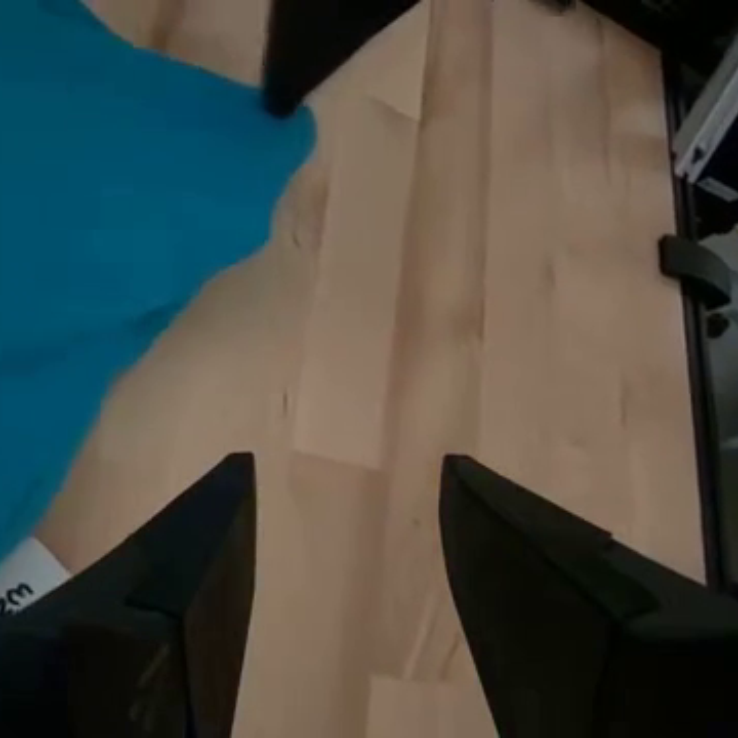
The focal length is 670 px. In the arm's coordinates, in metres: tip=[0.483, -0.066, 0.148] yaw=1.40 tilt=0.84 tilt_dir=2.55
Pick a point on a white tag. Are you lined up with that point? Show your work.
White tag: pixel (31, 572)
Where the gripper would land if lowered vertically: (164, 576)
Gap right in the picture ≈ -0.043 m
Gap up in the picture ≈ -0.001 m
Picture right, in the arm's axes = (cos(yaw), sin(yaw)) = (cos(1.40), sin(1.40)) = (0.170, 0.985)
Picture up, in the arm's axes = (-sin(yaw), cos(yaw)) = (-0.985, 0.170)
Move = gap right × picture right + gap up × picture up = -0.043 × (0.170, 0.985) + (-0.001) × (-0.985, 0.170) = (-0.006, -0.043) m
Goal = tip + move = (0.483, -0.066) + (-0.006, -0.043) = (0.477, -0.109) m
Length of the move = √((-0.006)² + (-0.043)²) = 0.043 m
Lined up (within 0.02 m)? 0.043 ≥ 0.02, so no
